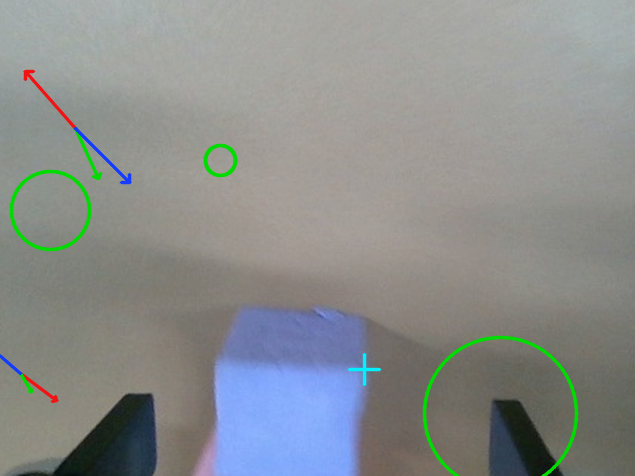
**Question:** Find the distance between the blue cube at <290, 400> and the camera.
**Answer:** 9.7 in

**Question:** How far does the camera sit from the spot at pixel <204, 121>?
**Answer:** 10.9 in

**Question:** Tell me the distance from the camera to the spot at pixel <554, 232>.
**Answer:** 10.9 in

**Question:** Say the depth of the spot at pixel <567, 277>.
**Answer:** 11.1 in

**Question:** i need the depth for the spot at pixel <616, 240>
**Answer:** 10.8 in

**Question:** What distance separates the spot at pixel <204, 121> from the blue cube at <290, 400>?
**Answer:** 5.3 in

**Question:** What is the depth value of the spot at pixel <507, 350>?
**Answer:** 11.6 in

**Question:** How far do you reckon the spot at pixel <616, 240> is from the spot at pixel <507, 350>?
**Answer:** 3.1 in

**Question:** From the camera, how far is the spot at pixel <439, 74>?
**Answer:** 10.3 in

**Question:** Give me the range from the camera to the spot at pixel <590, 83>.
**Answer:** 10.1 in

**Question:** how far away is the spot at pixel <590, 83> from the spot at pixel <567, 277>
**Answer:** 3.8 in

